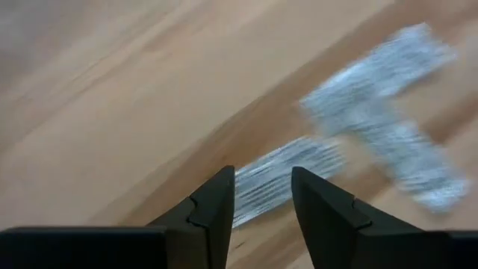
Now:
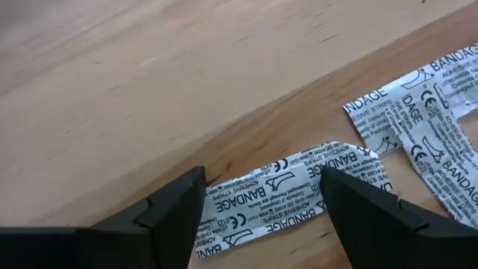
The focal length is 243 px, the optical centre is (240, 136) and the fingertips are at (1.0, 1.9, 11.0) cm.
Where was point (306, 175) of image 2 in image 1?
[282, 167]
